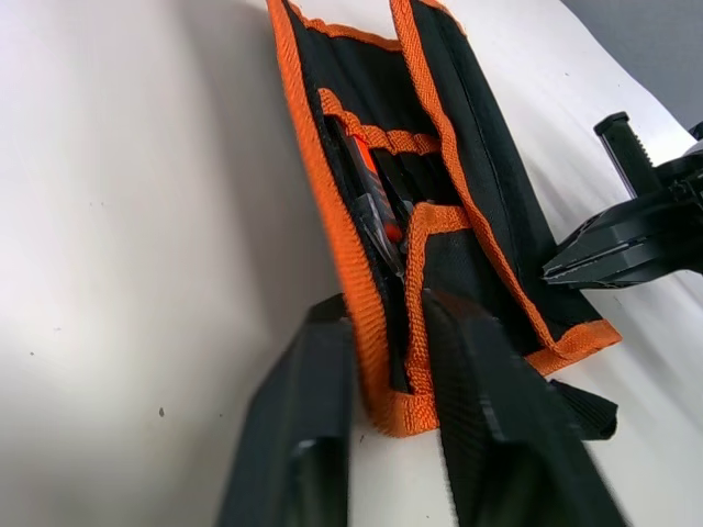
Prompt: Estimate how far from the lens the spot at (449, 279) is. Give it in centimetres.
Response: 13.2 centimetres

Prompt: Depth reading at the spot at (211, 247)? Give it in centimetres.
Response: 11.1 centimetres

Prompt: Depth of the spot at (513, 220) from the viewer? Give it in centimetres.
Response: 17.0 centimetres

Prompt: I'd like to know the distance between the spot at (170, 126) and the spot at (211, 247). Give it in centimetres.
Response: 4.2 centimetres

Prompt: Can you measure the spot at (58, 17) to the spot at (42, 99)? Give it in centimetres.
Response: 3.5 centimetres

